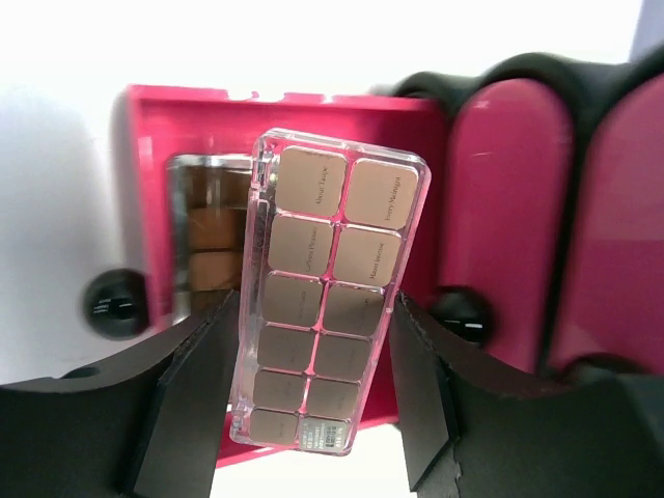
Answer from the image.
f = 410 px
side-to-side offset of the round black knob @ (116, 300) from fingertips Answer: 3.1 in left to line up with the round black knob @ (116, 300).
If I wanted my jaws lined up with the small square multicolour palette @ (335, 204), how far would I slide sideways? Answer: Something like 0.3 in right.
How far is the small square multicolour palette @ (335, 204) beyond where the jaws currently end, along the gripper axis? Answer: 0.2 in from the fingertips.
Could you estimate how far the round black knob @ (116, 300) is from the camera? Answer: Around 6.2 in.
